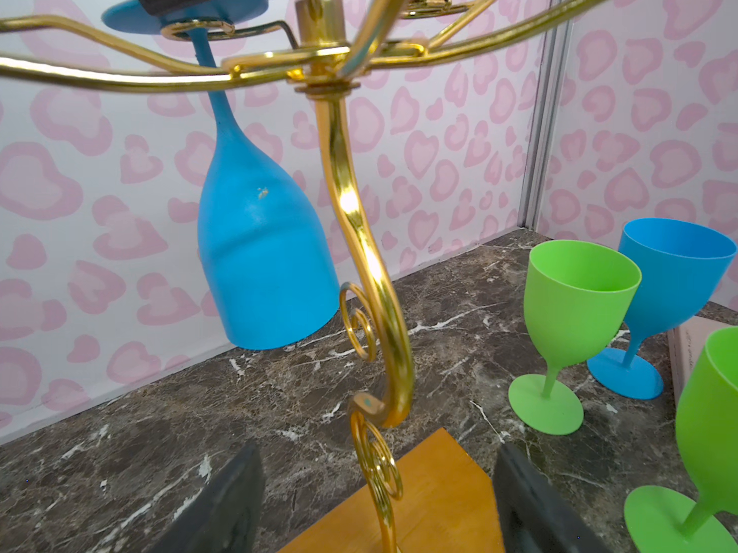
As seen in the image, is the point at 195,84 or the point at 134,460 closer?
the point at 195,84

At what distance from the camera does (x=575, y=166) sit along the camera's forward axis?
0.671 metres

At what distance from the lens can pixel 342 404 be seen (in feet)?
1.295

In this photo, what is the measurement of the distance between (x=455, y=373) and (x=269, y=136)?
0.372 m

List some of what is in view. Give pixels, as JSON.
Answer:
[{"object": "blue plastic wine glass", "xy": [260, 260]}]

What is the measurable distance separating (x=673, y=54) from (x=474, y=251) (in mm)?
408

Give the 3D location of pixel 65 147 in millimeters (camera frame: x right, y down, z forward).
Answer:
(-312, -125, 351)

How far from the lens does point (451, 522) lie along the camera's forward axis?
269mm

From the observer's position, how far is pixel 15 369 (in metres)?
0.400

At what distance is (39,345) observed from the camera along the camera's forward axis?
1.321ft

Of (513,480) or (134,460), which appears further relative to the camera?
(134,460)

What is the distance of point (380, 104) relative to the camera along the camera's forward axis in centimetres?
50.7

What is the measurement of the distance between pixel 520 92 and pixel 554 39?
3.72 inches

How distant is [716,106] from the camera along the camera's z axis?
0.480 m

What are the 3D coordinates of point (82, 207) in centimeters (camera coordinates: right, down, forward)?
(-31.4, -7.1, 37.6)

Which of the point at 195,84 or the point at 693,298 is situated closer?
the point at 195,84

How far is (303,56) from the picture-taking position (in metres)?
0.081

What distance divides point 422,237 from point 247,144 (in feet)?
1.651
